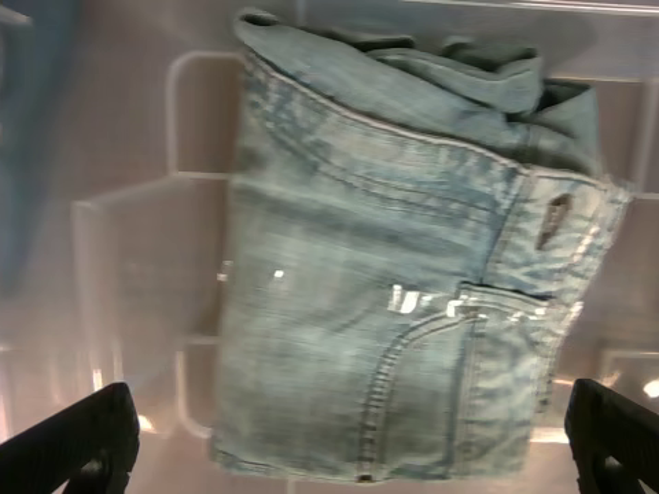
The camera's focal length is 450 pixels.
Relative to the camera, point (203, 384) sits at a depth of 299mm.
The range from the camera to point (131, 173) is 275mm.
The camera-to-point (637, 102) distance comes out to 253mm.
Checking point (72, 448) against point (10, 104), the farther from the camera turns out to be point (10, 104).
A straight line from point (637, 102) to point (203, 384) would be 324mm long.
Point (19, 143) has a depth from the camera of 274mm.
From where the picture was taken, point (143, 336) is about 295mm away.
